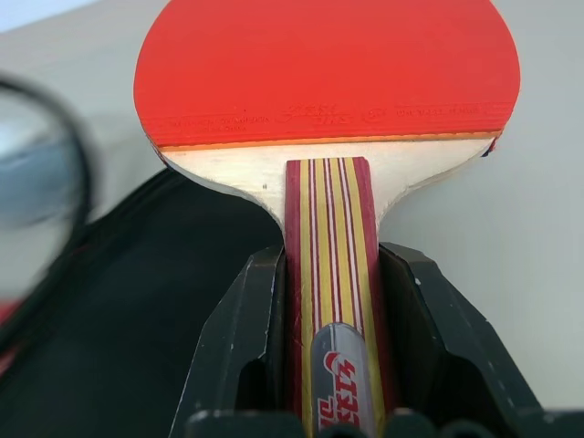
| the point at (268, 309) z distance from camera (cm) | 6.4 |
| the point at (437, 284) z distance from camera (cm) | 6.7 |
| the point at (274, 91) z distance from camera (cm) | 12.4 |
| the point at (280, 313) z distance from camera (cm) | 7.1 |
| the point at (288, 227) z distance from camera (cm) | 9.1 |
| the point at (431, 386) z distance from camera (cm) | 6.1 |
